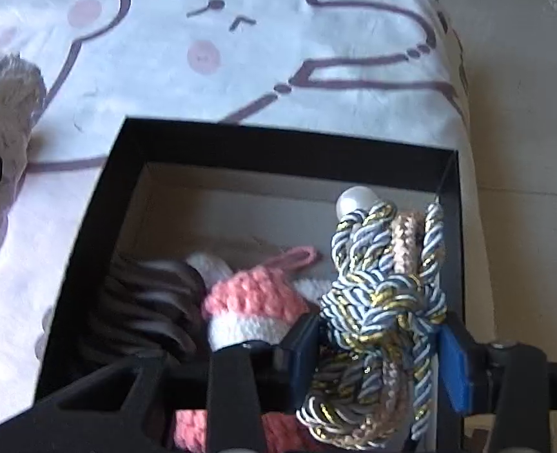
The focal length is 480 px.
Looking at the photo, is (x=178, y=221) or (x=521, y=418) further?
(x=178, y=221)

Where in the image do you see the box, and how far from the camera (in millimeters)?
(256, 142), 278 millimeters

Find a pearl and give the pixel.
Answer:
[356, 200]

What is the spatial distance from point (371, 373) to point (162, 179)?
0.235m

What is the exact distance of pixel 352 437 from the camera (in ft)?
0.400

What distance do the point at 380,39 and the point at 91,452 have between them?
40.9 cm

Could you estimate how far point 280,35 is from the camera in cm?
40.6

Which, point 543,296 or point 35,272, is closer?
point 35,272

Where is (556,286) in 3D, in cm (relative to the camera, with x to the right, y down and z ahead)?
(29.7, 6.9, 45.4)

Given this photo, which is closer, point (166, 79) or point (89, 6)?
point (166, 79)

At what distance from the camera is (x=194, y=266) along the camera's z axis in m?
0.273

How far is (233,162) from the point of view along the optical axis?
0.975 ft

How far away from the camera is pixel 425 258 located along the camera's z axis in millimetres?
137

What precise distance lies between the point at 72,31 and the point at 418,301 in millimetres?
460

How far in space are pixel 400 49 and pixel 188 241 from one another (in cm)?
24.6

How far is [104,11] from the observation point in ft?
1.470

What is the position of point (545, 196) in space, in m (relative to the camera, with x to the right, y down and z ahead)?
(0.315, -0.034, 0.507)

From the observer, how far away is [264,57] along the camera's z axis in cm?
39.4

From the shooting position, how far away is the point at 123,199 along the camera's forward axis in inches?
11.09
